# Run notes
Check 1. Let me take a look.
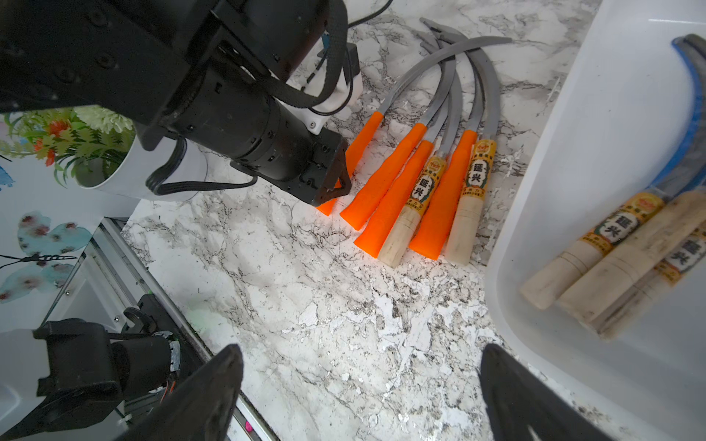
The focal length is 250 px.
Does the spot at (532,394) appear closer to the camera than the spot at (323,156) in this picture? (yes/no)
Yes
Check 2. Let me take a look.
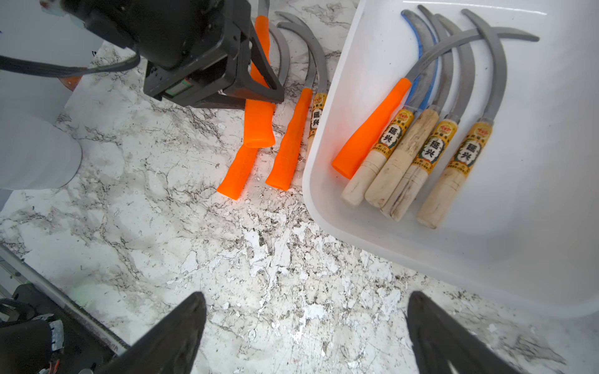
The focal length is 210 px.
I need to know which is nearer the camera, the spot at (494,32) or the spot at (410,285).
The spot at (410,285)
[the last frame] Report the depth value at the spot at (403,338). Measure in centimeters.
22.5 centimeters
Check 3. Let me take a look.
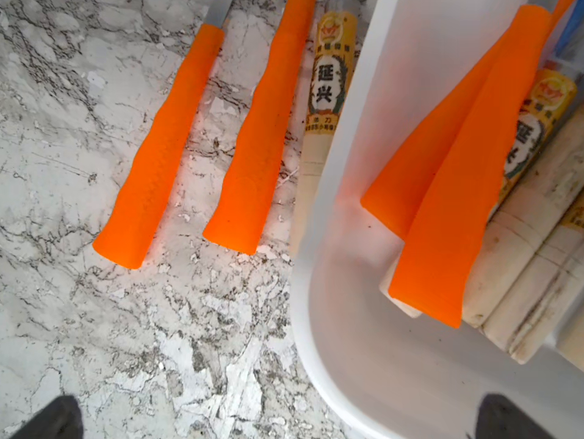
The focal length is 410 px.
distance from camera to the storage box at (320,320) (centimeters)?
17.2 centimeters
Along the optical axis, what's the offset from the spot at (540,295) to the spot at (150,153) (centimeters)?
4.2 centimeters
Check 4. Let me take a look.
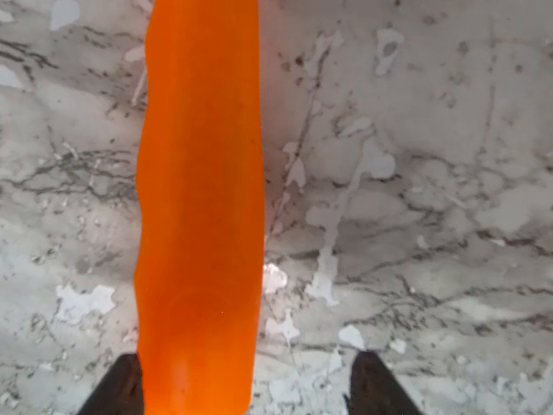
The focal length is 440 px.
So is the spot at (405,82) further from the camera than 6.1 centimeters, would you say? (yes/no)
Yes
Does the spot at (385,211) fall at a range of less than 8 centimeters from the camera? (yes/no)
No
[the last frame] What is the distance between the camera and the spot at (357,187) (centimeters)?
11.0 centimeters
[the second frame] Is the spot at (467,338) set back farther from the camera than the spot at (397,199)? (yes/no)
No
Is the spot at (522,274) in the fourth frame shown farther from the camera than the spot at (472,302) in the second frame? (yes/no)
No
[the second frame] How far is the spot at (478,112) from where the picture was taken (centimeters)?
25.9 centimeters
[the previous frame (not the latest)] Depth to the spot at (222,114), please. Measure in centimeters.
24.7 centimeters
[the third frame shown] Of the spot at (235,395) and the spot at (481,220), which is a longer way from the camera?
The spot at (235,395)
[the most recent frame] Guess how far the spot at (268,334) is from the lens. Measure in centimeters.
12.6 centimeters
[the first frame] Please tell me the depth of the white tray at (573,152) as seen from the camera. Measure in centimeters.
25.1 centimeters
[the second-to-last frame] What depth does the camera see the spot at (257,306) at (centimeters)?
24.5 centimeters
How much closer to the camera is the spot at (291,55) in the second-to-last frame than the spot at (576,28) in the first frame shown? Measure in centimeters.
5.0 centimeters
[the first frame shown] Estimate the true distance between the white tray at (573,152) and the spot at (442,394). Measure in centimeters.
26.1 centimeters
